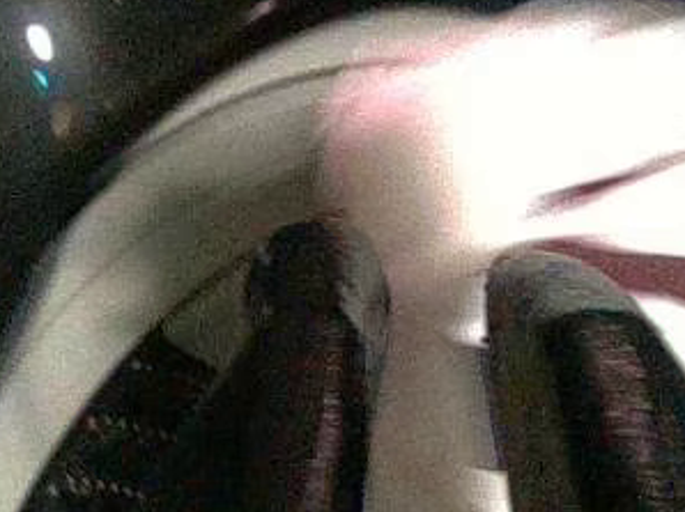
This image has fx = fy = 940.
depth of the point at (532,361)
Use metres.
0.078
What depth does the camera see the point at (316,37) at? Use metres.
0.291
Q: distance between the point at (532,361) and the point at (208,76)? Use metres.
0.260
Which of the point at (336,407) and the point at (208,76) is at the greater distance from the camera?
point at (208,76)
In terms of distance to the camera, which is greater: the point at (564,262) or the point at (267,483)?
point at (564,262)
